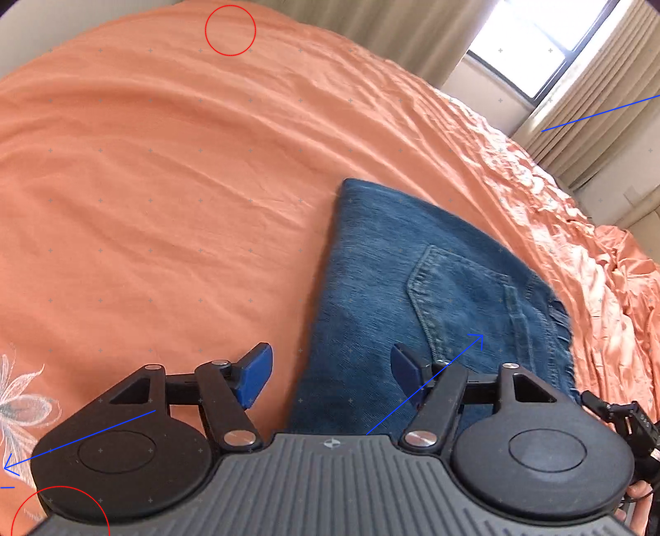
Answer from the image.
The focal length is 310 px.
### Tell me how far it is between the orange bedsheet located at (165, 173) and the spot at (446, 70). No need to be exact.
1.46 metres.

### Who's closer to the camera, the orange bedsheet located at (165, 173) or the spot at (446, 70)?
The orange bedsheet located at (165, 173).

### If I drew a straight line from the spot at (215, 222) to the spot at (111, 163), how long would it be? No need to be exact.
0.11 metres.

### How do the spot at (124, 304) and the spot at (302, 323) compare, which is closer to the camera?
The spot at (124, 304).

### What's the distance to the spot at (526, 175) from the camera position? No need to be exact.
0.71 metres.

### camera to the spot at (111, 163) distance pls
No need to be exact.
0.20 metres.

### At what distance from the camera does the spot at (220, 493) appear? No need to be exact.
0.04 metres.

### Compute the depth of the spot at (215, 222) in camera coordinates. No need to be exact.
0.22 metres.

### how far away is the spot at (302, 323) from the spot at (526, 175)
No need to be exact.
0.82 metres.

